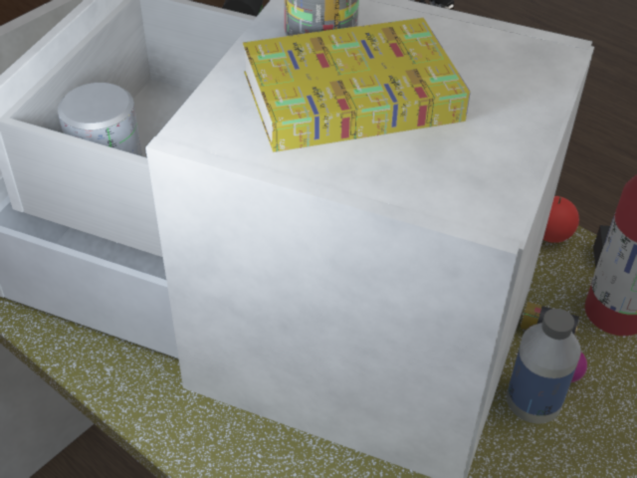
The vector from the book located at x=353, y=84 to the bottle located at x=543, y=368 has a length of 14.2 inches.
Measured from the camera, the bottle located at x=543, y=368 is 36.8 inches away.
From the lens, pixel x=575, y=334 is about 42.9 inches away.
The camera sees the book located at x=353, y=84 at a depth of 31.2 inches.
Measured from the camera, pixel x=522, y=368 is 37.9 inches away.
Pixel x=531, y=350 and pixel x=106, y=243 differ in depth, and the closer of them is pixel x=531, y=350.
